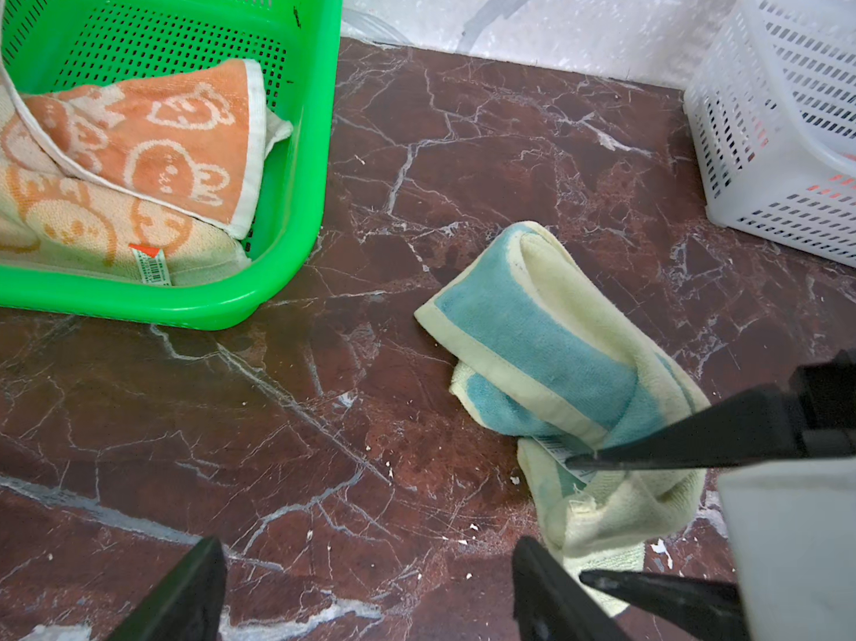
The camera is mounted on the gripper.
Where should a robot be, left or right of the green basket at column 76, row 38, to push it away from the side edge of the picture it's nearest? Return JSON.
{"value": "left"}
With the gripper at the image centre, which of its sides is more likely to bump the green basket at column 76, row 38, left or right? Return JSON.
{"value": "left"}
